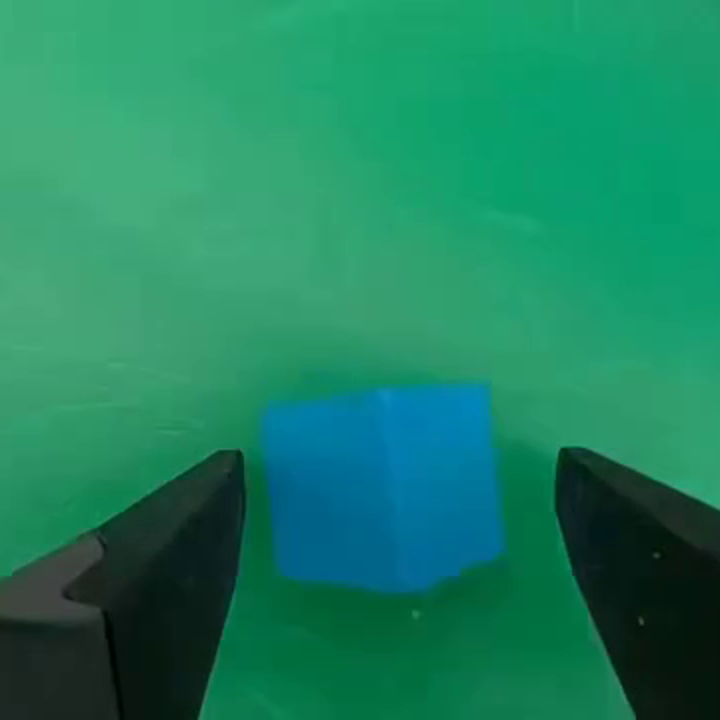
fingertip-to-blue cube lateral offset:
Left by 3 mm
